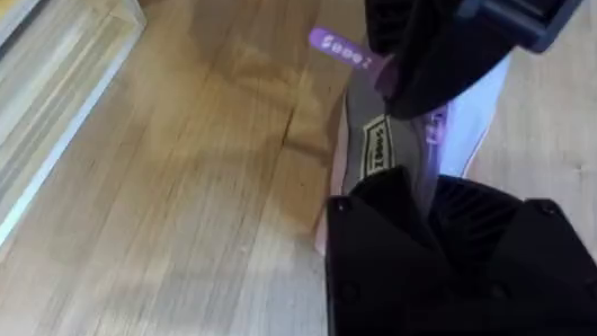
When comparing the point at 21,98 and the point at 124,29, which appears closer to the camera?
the point at 21,98

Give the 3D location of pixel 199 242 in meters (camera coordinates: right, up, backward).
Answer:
(-0.061, -0.046, -0.257)

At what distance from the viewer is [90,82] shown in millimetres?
285

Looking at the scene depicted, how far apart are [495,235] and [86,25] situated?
27.7 centimetres

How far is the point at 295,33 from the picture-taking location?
0.32 m

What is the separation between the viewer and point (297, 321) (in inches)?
9.57

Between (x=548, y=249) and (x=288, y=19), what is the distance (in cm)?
25.5

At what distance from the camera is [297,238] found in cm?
26.1

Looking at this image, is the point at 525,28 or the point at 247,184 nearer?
the point at 525,28

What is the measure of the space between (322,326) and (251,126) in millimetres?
138

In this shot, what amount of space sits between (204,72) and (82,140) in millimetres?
93

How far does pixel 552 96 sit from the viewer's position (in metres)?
0.31

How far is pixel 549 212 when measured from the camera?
14.6cm

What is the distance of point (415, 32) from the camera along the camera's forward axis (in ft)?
0.43

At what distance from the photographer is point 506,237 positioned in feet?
0.46

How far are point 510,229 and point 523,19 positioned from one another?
0.07 metres

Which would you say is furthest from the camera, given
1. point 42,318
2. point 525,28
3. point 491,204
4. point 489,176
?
point 489,176

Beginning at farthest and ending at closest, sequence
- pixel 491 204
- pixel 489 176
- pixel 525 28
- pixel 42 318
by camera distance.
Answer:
pixel 489 176, pixel 42 318, pixel 491 204, pixel 525 28

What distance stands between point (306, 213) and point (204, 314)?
85 mm

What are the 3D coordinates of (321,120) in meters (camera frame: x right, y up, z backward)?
(0.017, 0.034, -0.292)

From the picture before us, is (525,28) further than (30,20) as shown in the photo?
No

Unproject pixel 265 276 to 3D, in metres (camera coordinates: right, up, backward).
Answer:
(-0.020, -0.066, -0.252)

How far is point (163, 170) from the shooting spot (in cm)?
27.3
